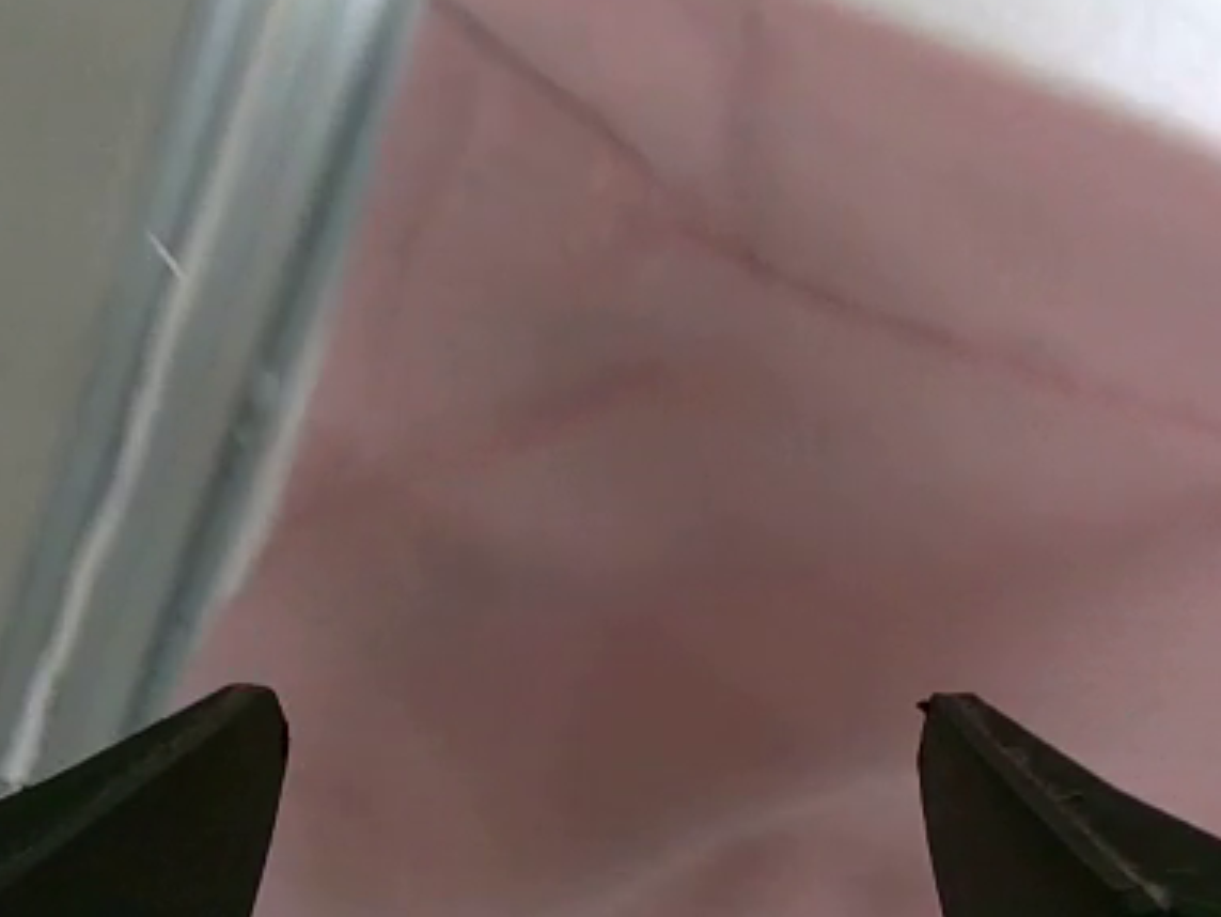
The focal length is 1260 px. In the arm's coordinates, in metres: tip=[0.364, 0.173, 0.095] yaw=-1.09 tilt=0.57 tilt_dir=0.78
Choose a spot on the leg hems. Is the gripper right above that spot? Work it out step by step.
Leg hems: at (632, 405)
Going straight down, the gripper lands at: (703, 506)
Offset right in the picture ≈ -0.014 m
Offset up in the picture ≈ 0.019 m
Picture right, in the arm's axes = (cos(yaw), sin(yaw)) = (cos(-1.09), sin(-1.09)) = (0.462, -0.887)
Picture up, in the arm's axes = (-sin(yaw), cos(yaw)) = (0.887, 0.462)
Move = offset right · picture right + offset up · picture up = -0.014 · (0.462, -0.887) + 0.019 · (0.887, 0.462) = (0.010, 0.021) m
New position = tip + move = (0.364, 0.173) + (0.010, 0.021) = (0.374, 0.194) m
Distance to move = √(0.010² + 0.021²) = 0.023 m
Lined up (within 0.02 m)? 0.023 ≥ 0.02, so no
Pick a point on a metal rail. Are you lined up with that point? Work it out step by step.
Metal rail: at (254, 197)
Going straight down, the gripper lands at: (703, 506)
Offset right in the picture ≈ -0.087 m
Offset up in the picture ≈ 0.054 m
Picture right, in the arm's axes = (cos(yaw), sin(yaw)) = (cos(-1.09), sin(-1.09)) = (0.462, -0.887)
Picture up, in the arm's axes = (-sin(yaw), cos(yaw)) = (0.887, 0.462)
Move = offset right · picture right + offset up · picture up = -0.087 · (0.462, -0.887) + 0.054 · (0.887, 0.462) = (0.008, 0.102) m
New position = tip + move = (0.364, 0.173) + (0.008, 0.102) = (0.372, 0.275) m
Distance to move = √(0.008² + 0.102²) = 0.102 m
Lined up (within 0.02 m)? 0.102 ≥ 0.02, so no
